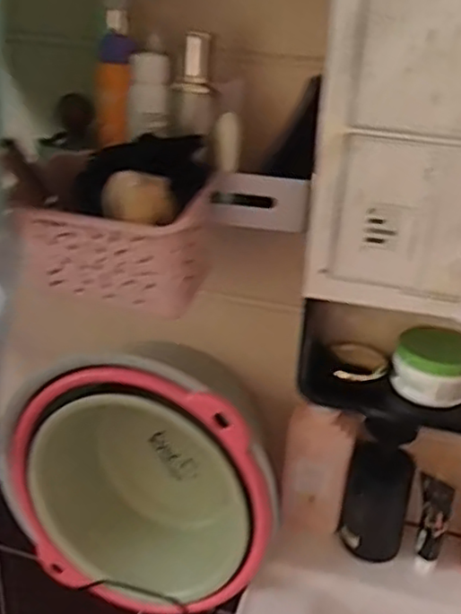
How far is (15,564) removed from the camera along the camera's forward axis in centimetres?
134.6

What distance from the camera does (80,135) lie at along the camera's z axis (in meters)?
0.759

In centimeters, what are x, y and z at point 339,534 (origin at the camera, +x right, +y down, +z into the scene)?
(15.1, 31.7, 89.7)

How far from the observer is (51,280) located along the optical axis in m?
0.687

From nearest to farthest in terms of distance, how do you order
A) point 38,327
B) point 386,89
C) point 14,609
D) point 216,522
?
1. point 386,89
2. point 38,327
3. point 216,522
4. point 14,609

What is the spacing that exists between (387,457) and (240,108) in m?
0.464

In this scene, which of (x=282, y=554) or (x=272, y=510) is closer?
(x=272, y=510)

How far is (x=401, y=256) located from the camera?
0.627m

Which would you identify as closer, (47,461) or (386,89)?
(386,89)

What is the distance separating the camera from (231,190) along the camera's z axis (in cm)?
68.4

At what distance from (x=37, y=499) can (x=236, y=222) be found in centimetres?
52.2

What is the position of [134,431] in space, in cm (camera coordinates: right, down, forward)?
(-13.6, 17.8, 92.6)

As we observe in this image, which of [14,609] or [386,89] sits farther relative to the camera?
[14,609]

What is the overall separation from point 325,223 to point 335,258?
37 mm

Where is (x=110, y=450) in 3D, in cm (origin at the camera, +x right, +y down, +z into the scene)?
(-17.1, 20.5, 92.8)

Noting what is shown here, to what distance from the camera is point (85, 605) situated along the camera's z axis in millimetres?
1433

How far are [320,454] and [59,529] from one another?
40.7cm

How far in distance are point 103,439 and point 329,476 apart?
319mm

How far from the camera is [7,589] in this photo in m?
1.353

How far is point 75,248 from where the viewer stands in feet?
2.125

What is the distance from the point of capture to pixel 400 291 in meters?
0.641

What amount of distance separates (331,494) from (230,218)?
431mm

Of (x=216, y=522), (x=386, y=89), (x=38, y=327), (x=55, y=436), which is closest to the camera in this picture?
(x=386, y=89)
